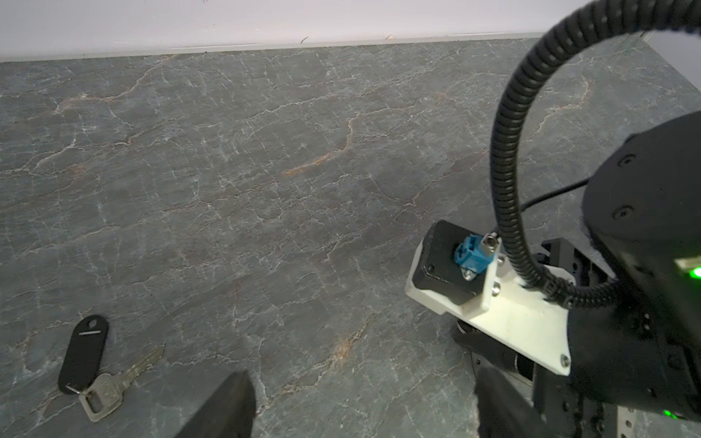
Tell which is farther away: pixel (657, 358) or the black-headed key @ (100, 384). The black-headed key @ (100, 384) lies farther out.
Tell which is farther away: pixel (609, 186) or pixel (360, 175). Pixel (360, 175) lies farther out.
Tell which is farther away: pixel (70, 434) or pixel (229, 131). Pixel (229, 131) lies farther out.
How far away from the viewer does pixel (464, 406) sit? About 0.262 m from the camera.
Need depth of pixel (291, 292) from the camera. 0.286 m, roughly.
